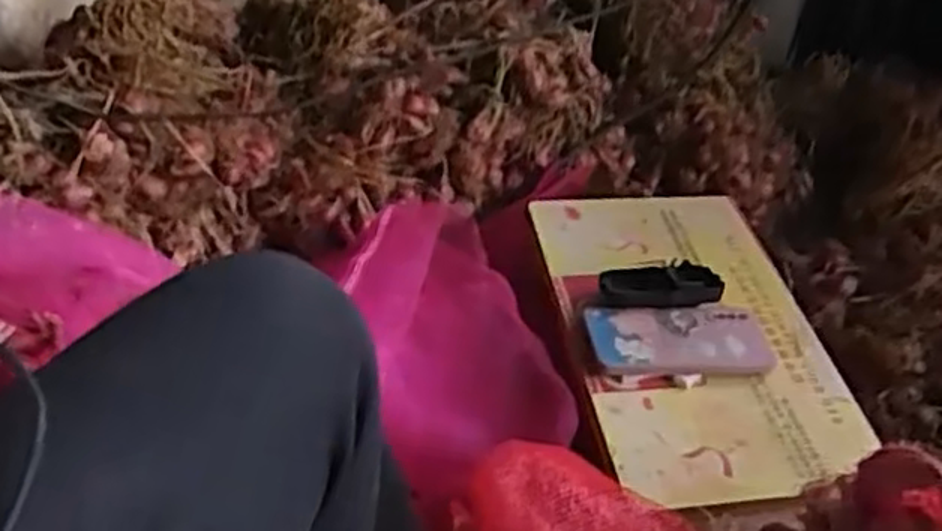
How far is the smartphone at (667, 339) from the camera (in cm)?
84.4
